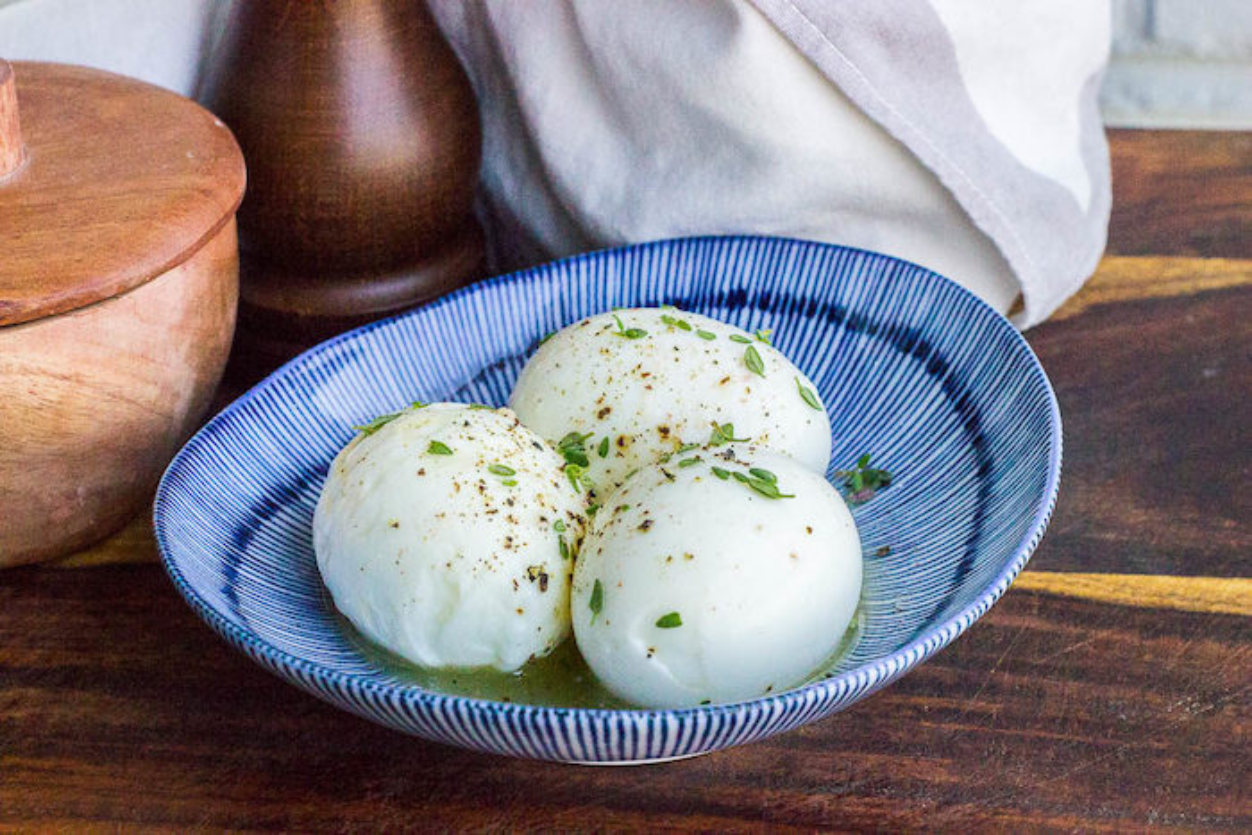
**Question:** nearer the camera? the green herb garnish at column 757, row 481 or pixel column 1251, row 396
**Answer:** The green herb garnish at column 757, row 481 is nearer the lens.

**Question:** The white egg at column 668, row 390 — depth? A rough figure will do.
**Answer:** I'd estimate 15 in.

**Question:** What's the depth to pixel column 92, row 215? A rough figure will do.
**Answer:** It's 14 in away.

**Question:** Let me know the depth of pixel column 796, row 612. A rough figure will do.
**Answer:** I'd estimate 13 in.

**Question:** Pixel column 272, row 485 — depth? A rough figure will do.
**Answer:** Roughly 15 in.

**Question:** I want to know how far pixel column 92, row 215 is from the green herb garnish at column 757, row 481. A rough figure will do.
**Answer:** That's roughly 5 in.

